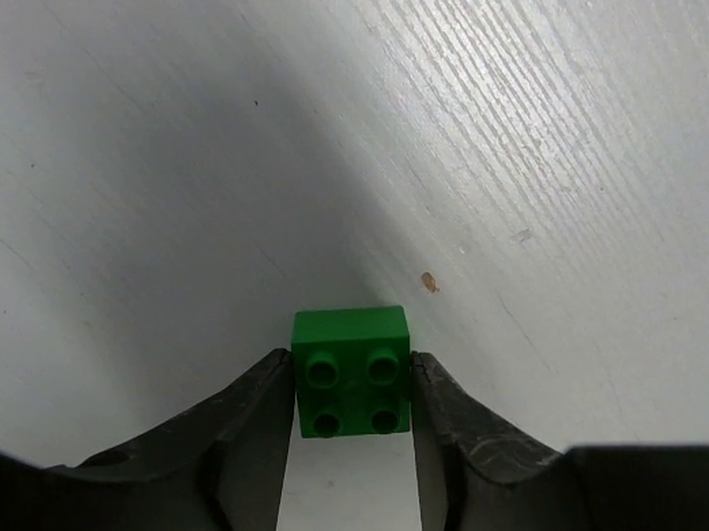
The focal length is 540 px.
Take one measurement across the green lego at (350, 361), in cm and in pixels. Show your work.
Actual size ≈ 3.5 cm
Opposite edges: (348, 309), (355, 432)
Apparent size = √((355 - 348)² + (432 - 309)²) = 123 px
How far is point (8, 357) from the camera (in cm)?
15.8
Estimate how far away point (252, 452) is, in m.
0.097
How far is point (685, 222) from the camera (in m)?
0.151
